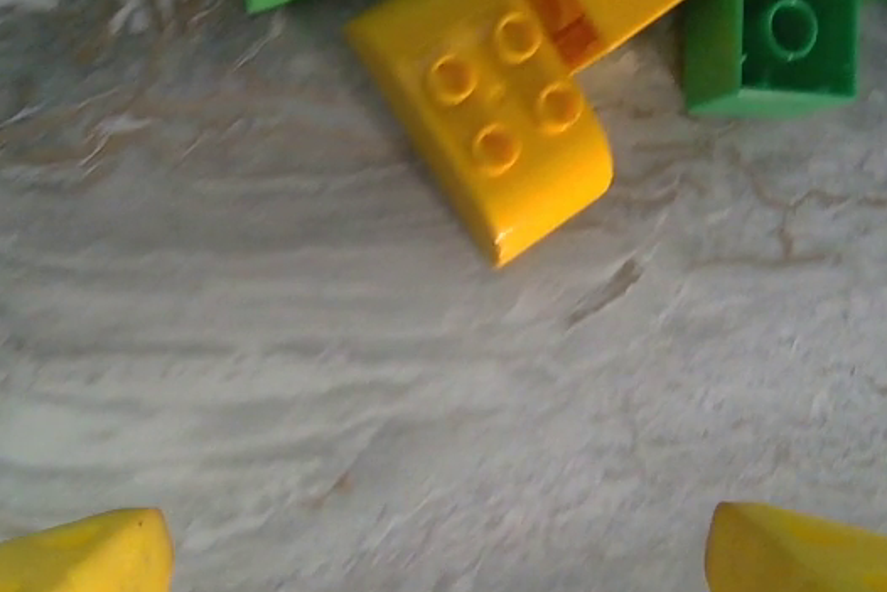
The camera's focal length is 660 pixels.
Which side of the image would the long green brick at pixel <773, 7> move toward on its way to the yellow four-stud brick at pixel <486, 118>, the left or the right?
1. right
2. left
=> 2
Does the long green brick at pixel <773, 7> need to move down or up in the image so that it reaches the yellow four-stud brick at pixel <486, 118>?
1. up
2. down
=> 2
